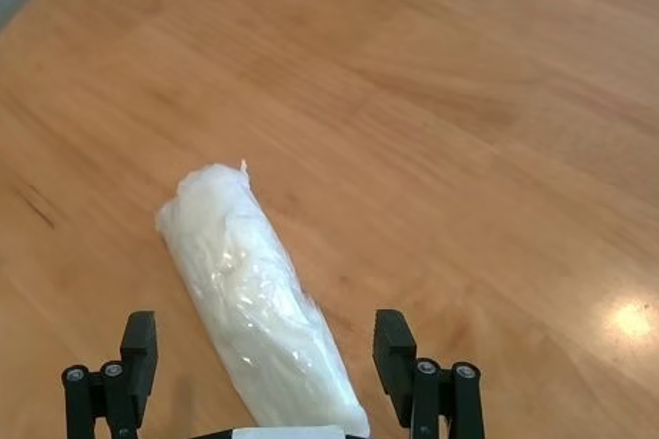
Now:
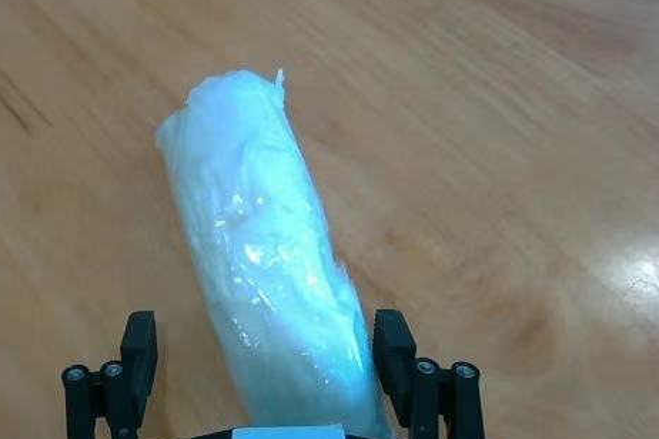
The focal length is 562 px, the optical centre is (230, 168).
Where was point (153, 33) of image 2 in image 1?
[145, 141]
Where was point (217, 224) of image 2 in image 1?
[213, 276]
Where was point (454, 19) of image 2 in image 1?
[377, 109]
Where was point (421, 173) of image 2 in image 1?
[363, 228]
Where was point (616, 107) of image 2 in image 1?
[504, 165]
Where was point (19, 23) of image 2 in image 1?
[36, 142]
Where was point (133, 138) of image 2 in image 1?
[137, 224]
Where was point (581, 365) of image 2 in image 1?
[496, 360]
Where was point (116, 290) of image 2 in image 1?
hidden
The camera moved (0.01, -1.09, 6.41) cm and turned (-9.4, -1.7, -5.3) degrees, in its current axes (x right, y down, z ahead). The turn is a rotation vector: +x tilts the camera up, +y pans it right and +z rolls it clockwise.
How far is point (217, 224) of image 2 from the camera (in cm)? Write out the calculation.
Same point in image 1: (213, 276)
Lens distortion: small
Without the rotation = (213, 276) rotated by (9.4, 1.7, 5.3) degrees = (224, 181)
Parallax in y = 181 − 224 = -43 px
Pixels from centre = 181 − 168 = 13 px
Depth = (focal length × move down − pixels from centre × move ahead) / parallax = (562 × (-1.09) − 13 × 6.41) / (-43) = (-612.58 − 83.33) / (-43) = -695.91 / (-43) = 16.2 cm
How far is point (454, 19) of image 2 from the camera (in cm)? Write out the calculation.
Same point in image 1: (377, 109)
Lens distortion: small
Without the rotation = (377, 109) rotated by (9.4, 1.7, 5.3) degrees = (409, 28)
Parallax in x = 409 − 454 = -45 px
Pixels from centre = 409 − 230 = 179 px
Depth = (focal length × move right − pixels from centre × move ahead) / parallax = (562 × 0.01 − 179 × 6.41) / (-45) = (5.62 − 1147.39) / (-45) = -1141.77 / (-45) = 25.4 cm
